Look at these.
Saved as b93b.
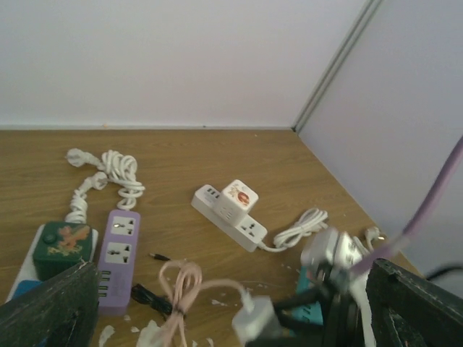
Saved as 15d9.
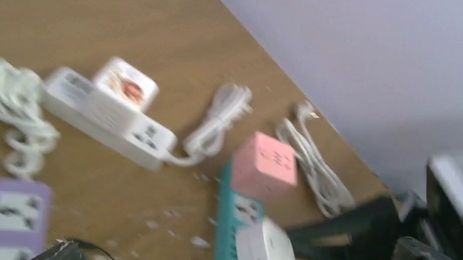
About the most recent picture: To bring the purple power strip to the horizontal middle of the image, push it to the right.
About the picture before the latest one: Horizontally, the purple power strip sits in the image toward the left.
